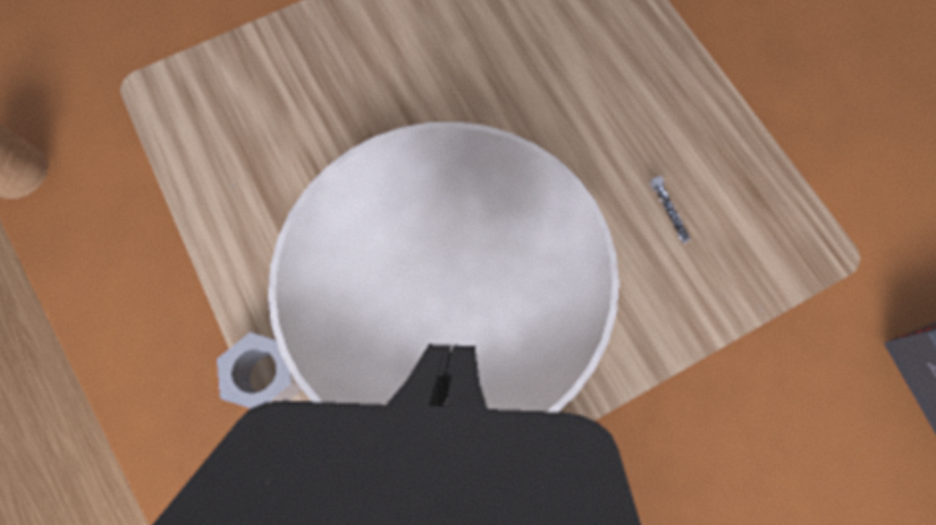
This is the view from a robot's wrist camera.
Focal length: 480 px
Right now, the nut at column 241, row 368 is 11 centimetres from the gripper tips.
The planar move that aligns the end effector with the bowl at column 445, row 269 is 1 centimetre to the left and 1 centimetre up.
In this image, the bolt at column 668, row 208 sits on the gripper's right.
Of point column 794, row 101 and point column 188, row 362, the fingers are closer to point column 188, row 362.
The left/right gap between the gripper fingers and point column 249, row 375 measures 11 centimetres to the left.
